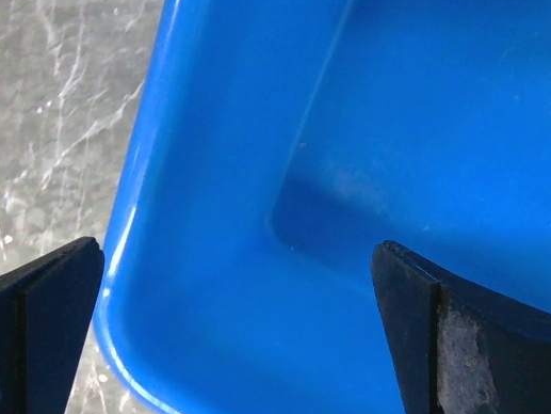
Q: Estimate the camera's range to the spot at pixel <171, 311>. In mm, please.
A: 214
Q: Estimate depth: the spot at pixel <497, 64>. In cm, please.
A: 22.9
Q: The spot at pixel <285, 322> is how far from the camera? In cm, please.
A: 24.9
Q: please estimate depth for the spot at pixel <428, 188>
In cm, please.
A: 25.7
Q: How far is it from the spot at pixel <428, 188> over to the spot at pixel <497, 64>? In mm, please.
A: 70
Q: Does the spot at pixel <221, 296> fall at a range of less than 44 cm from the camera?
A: Yes
